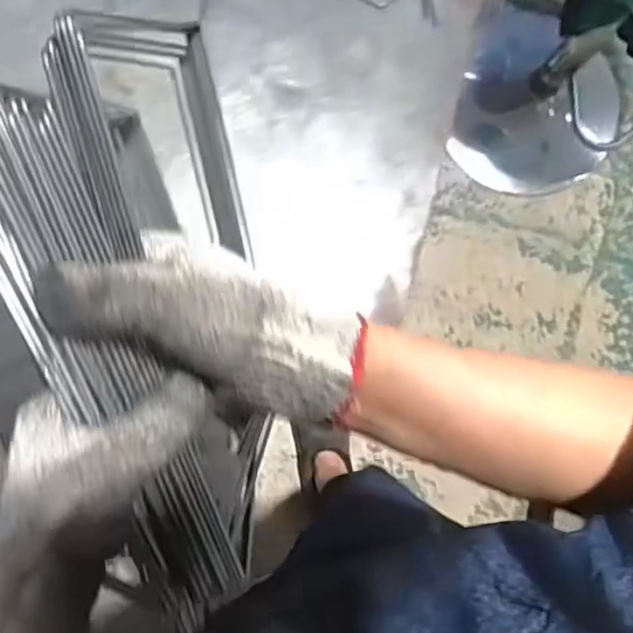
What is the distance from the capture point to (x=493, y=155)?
1.450 meters

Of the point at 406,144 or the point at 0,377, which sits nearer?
the point at 0,377

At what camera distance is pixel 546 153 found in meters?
1.455

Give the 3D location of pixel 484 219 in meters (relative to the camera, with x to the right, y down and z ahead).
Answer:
(0.308, -0.172, 1.395)

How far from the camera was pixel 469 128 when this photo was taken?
4.666 ft

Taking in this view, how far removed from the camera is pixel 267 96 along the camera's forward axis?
63.2 centimetres

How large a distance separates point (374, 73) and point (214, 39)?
0.146m

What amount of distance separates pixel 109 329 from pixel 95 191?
5.9cm

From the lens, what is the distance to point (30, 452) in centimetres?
27.3

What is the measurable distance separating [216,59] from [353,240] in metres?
0.199

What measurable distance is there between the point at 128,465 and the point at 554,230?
4.284 ft

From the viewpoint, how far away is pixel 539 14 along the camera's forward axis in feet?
4.928

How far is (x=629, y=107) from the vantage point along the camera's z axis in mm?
1478

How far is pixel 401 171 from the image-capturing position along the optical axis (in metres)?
0.637

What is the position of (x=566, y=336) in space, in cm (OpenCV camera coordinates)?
(47.1, 5.3, 140.4)

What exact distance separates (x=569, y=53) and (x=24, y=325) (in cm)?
128.2

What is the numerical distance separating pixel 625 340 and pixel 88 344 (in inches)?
51.09

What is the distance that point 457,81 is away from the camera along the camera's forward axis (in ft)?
2.225

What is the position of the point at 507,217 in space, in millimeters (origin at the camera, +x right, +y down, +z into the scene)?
(363, -181, 1448)
